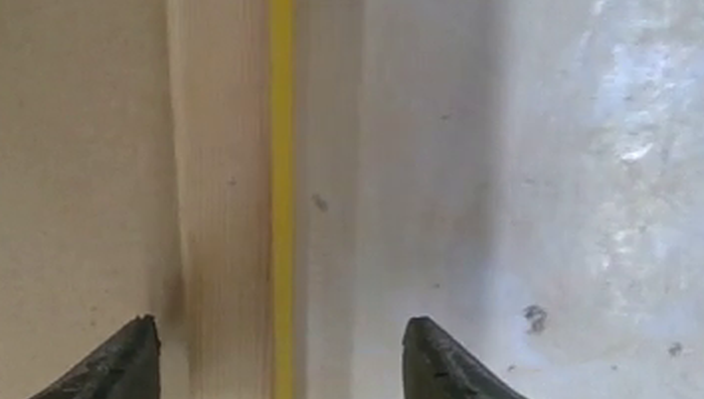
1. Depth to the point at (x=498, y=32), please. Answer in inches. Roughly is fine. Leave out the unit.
5
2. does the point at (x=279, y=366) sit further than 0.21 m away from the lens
no
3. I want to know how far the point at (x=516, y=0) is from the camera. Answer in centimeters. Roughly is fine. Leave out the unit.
14
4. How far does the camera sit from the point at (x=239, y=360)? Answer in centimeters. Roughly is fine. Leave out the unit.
15
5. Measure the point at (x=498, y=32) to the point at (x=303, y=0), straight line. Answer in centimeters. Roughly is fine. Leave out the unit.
3
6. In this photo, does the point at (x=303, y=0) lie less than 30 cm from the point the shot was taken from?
yes
